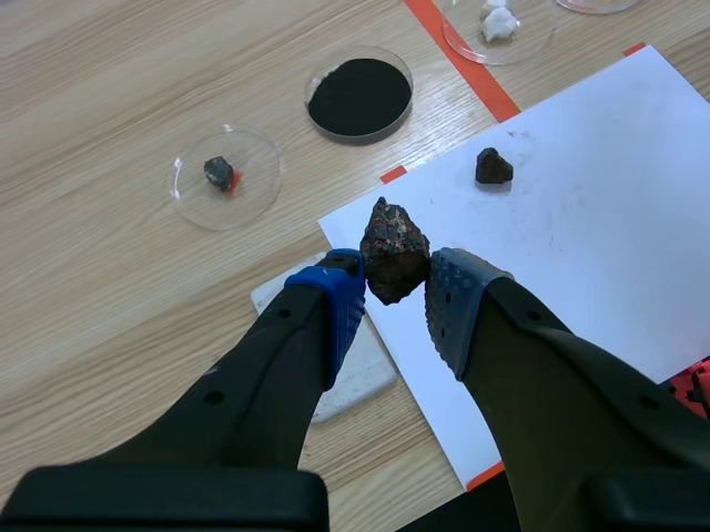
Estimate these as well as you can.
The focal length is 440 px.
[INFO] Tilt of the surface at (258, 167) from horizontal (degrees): 0
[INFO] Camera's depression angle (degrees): 70
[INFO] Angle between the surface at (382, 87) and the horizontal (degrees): 2
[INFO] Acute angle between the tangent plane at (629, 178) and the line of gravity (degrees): 90
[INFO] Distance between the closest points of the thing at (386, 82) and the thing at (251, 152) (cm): 3
